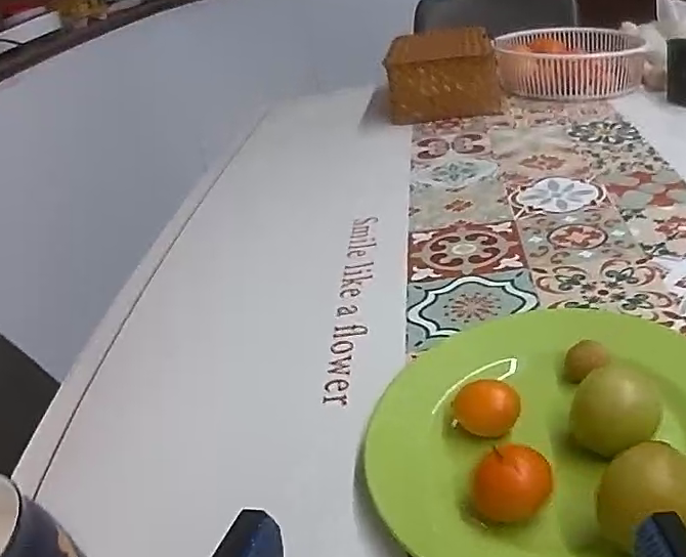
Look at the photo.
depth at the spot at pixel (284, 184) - 30 inches
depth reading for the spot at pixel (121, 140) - 61 inches
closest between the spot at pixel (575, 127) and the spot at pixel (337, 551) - The spot at pixel (337, 551)
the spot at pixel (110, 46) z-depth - 59 inches
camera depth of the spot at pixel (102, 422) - 17 inches
